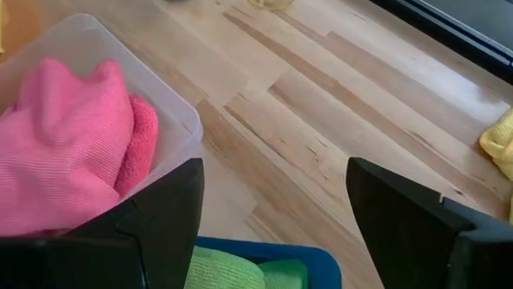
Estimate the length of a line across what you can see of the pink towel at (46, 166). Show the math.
Physical span ≈ 15.1 cm
Edge pixels: (46, 59), (46, 229)
Span in the image = 229 - 59 = 170 px
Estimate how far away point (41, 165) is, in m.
0.227
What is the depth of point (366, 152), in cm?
31.9
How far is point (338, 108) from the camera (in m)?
0.339
